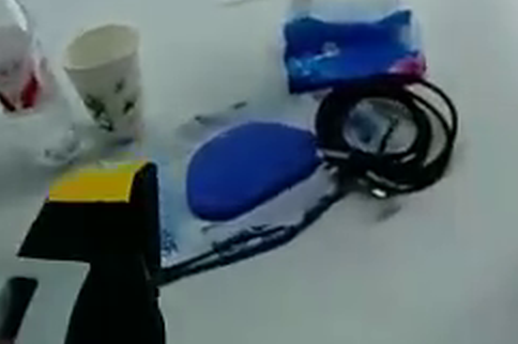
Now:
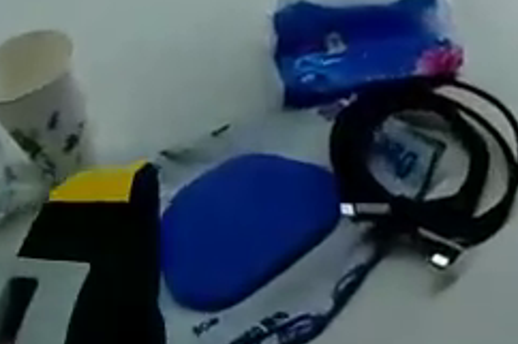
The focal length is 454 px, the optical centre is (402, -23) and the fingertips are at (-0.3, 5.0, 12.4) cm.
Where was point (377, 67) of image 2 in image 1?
[360, 67]
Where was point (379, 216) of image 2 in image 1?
[345, 162]
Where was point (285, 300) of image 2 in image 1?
[270, 215]
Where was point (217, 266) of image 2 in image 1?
[224, 192]
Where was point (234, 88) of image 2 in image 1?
[251, 77]
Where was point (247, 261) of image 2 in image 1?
[246, 190]
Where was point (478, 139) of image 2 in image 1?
[425, 118]
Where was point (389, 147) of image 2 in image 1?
[359, 120]
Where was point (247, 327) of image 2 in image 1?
[240, 229]
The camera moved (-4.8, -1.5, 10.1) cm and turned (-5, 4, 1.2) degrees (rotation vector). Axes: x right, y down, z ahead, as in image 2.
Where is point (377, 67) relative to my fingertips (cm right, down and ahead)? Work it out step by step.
In image 1: (360, 67)
Lens distortion: small
Corrected for the turn = (360, 67) rotated by (5, -4, -1.2) degrees = (330, 28)
Parallax in x = 330 − 377 = -47 px
Pixels from centre = 330 − 402 = -72 px
Depth = (focal length × move right − pixels from centre × move ahead) ÷ parallax = (454 × (-4.8) − (-72) × 10.1) ÷ (-47) = (-2179.2 − (-727.2)) ÷ (-47) = -1452 ÷ (-47) = 30.9 cm
Right of the camera = (x − centre x) × depth ÷ focal length = (377 − 402) × 30.9 ÷ 454 = -1.7 cm
Down from the camera = (y − centre y) × depth ÷ focal length = (67 − (-23)) × 30.9 ÷ 454 = 6.1 cm
From the fingertips = (right, down, depth) − fingertips = (-1.7, 6.1, 30.9) − (-0.3, 5.0, 12.4) = (-1.4, 1.1, 18.5) cm
Between the fingers? no
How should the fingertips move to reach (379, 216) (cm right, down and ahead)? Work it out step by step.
In image 1: (345, 162)
Lens distortion: too large to triangulate
Depth by eye ≈ 19.7 cm
Right of the camera ≈ -1.1 cm
Down from the camera ≈ 11.5 cm
From the fingertips = (right, down, depth) − fingertips = (-1.1, 11.5, 19.7) − (-0.3, 5.0, 12.4) = (-0.8, 6.5, 7.3) cm
Between the fingers? no
